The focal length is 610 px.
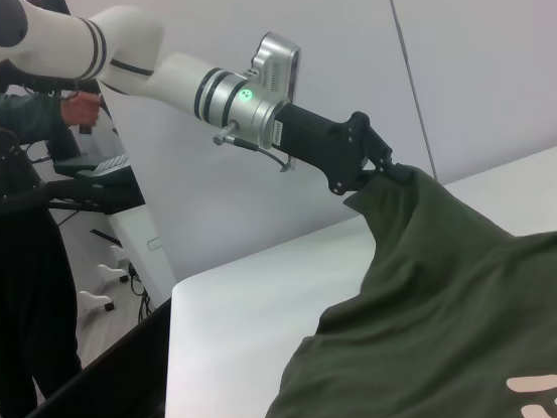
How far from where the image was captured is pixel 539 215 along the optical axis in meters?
0.652

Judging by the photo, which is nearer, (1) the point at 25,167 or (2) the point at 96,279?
(1) the point at 25,167

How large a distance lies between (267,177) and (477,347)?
48.0cm

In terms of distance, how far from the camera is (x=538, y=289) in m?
0.475

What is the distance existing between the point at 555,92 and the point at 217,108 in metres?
0.521

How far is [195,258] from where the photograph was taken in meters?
0.882

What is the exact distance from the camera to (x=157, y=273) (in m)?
1.729

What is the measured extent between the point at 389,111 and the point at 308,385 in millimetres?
496

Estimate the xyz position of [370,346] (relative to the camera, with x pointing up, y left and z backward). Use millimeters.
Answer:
(-109, -72, -483)

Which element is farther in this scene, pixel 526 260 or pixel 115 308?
pixel 115 308

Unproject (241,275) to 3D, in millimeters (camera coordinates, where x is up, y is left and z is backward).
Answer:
(-85, 48, -778)

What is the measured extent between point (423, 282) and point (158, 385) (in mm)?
369

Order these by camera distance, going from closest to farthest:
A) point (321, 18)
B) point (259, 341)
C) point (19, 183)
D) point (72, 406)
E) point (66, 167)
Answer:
point (259, 341) < point (72, 406) < point (321, 18) < point (19, 183) < point (66, 167)

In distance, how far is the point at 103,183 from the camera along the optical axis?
170.5 centimetres

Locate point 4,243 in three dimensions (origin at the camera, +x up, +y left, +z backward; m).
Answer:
(-0.087, 0.694, -1.564)

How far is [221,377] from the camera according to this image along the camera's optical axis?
538mm

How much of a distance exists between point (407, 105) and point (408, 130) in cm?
3.5

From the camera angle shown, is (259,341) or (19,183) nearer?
(259,341)

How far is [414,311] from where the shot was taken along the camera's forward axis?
51.3cm

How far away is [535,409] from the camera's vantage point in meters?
0.366

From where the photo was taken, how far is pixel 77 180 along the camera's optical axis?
1697mm

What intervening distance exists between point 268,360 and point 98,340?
8.569 feet

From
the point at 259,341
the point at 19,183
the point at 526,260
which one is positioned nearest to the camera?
the point at 526,260
